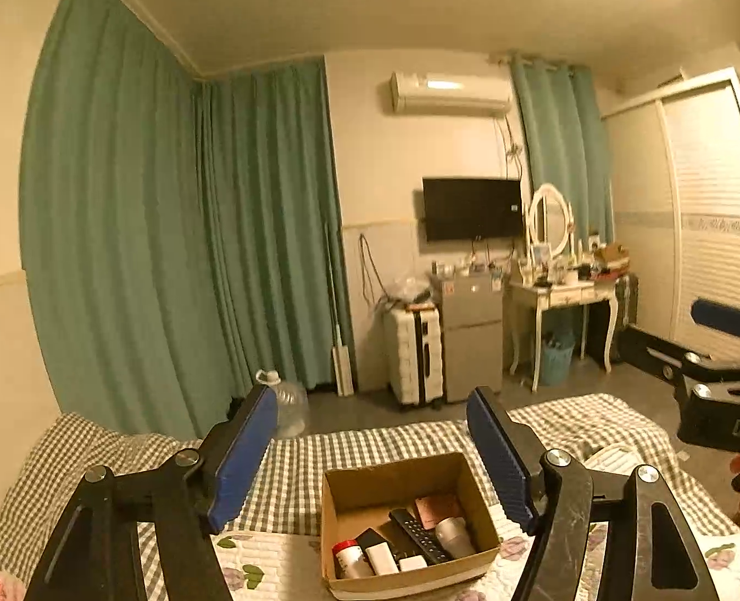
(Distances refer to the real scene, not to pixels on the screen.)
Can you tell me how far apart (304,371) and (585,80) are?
11.385ft

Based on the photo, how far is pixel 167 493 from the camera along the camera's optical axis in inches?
2.43

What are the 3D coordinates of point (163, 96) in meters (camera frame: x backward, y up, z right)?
(-1.423, 1.189, -1.196)

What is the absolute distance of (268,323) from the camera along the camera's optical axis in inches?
92.39

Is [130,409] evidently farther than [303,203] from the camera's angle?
No

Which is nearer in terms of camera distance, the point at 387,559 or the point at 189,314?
the point at 387,559

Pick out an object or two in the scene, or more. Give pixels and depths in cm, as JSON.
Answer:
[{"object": "flowered quilt", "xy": [284, 581], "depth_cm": 35.0}, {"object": "pale cup", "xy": [453, 534], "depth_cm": 39.9}]

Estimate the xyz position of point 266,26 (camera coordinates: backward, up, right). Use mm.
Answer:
(-1544, 1747, -658)

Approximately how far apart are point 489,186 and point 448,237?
48.3cm

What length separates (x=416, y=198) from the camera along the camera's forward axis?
2.231 m

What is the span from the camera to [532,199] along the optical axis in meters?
2.222

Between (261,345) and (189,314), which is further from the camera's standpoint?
(261,345)

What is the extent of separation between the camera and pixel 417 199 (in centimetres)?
223.3

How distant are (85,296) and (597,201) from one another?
329.6cm

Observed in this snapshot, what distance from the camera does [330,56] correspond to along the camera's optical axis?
2.040 metres

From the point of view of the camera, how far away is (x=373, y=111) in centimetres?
213.4

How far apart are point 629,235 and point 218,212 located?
3161 millimetres

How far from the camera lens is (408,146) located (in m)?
2.178
